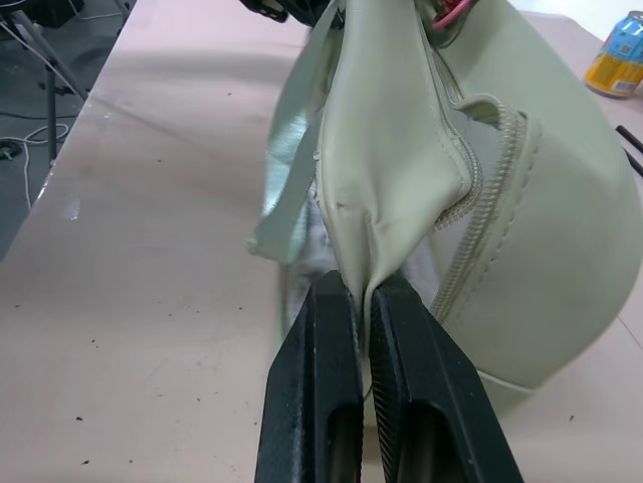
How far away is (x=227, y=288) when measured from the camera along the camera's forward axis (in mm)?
227

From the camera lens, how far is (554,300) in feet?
0.325

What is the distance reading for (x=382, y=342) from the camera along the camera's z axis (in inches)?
2.79

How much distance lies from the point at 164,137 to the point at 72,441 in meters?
0.227

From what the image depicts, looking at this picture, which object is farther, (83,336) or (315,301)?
(83,336)

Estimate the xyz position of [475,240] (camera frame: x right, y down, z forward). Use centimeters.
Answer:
(3.5, 0.0, 8.7)

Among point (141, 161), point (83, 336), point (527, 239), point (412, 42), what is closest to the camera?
point (527, 239)

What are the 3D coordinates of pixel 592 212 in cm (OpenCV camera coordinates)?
(6.4, -0.7, 9.1)

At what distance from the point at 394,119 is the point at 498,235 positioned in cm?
4.0

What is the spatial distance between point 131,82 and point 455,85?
0.343 meters

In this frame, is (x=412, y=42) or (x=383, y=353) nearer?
(x=383, y=353)

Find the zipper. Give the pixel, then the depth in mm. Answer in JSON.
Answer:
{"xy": [471, 212], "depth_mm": 92}

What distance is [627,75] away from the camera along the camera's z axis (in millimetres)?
483

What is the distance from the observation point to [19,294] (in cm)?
20.9

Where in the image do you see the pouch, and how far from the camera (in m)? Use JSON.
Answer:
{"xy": [403, 130], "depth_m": 0.103}

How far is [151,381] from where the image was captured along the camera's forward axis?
0.187 m

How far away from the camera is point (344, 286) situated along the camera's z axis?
8.3 centimetres

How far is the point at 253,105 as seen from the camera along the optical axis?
36.4cm

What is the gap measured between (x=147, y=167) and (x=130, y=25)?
26.3cm
